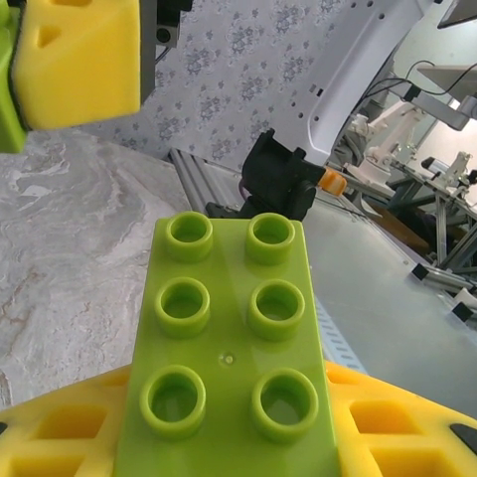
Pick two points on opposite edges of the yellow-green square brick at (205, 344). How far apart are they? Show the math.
Actual size ≈ 3.0 cm
Edge pixels: (135, 344), (319, 344)
Size in pixels = 319 - 135 = 184 px
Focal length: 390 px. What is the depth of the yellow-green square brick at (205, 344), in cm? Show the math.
Depth = focal length × actual size / size in pixels = 390 × 3.0 / 184 = 6.4 cm
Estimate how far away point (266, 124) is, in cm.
78.6
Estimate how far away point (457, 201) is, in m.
3.50
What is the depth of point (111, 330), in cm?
29.8
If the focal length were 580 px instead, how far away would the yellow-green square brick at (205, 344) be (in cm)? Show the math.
Depth = focal length × actual size / size in pixels = 580 × 3.0 / 184 = 9.5 cm
